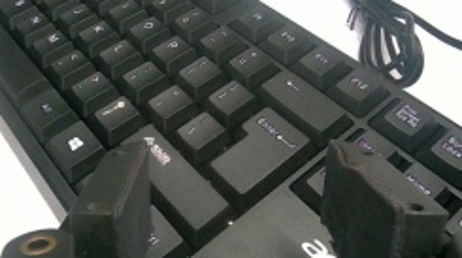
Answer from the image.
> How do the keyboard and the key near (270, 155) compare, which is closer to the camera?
The key.
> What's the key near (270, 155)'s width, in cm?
Somewhere near 2.0 centimetres.
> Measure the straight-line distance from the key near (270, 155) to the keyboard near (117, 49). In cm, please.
It's about 8.4 centimetres.
